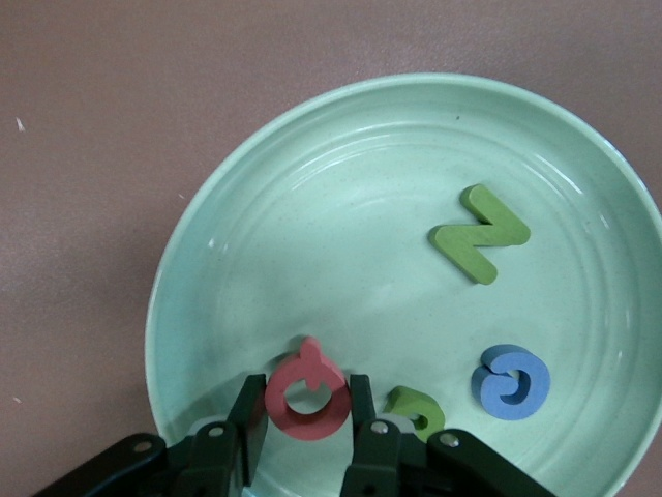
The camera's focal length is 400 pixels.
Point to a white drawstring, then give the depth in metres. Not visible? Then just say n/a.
n/a
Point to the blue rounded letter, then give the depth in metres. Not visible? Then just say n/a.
[511, 381], 0.167 meters
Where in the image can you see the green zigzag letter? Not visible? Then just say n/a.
[480, 234]
